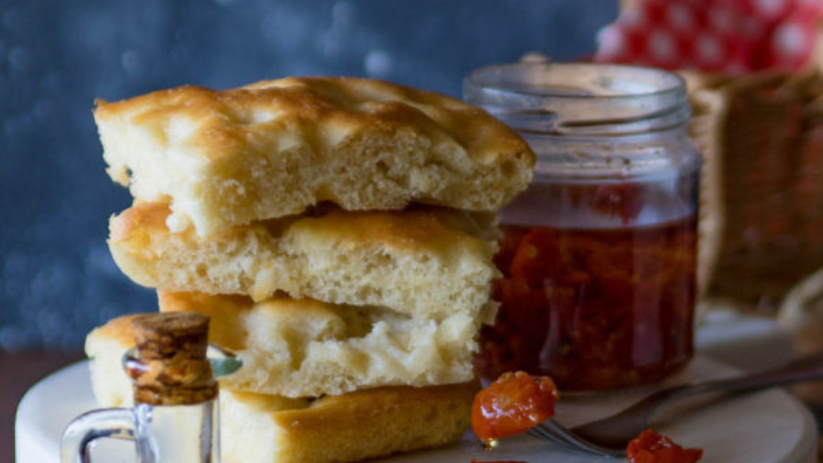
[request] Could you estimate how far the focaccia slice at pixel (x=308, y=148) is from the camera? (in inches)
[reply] 28.9 inches
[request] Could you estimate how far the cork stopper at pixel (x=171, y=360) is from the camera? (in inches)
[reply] 24.8 inches
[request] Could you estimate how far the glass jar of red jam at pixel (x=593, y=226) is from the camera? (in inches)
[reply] 33.1 inches
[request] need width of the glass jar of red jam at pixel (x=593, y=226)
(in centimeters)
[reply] 6.6 centimeters
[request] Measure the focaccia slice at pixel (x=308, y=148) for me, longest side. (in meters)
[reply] 0.130 meters
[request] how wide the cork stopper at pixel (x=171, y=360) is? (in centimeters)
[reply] 2.1 centimeters
